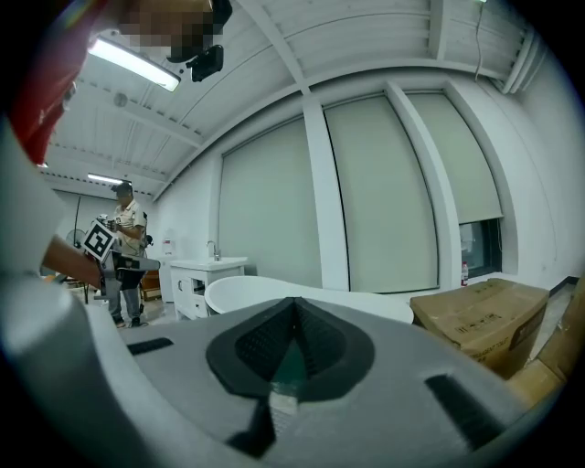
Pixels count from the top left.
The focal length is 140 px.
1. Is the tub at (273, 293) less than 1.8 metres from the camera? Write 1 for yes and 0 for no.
1
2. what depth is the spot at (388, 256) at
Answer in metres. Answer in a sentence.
Relative to the camera, the spot at (388, 256) sits at a depth of 1.0 metres.
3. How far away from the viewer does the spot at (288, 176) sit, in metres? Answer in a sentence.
From where the picture was taken, the spot at (288, 176) is about 1.5 metres away.
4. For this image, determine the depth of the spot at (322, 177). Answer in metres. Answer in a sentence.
The spot at (322, 177) appears at a camera distance of 1.2 metres.
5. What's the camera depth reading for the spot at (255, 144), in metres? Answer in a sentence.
Seen from the camera, the spot at (255, 144) lies at a depth of 1.8 metres.
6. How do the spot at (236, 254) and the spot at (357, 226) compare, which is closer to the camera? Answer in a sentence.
In this photo, of the spot at (236, 254) and the spot at (357, 226), the one closer to the camera is the spot at (357, 226).
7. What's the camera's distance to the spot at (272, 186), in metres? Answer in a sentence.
The range from the camera to the spot at (272, 186) is 1.6 metres.
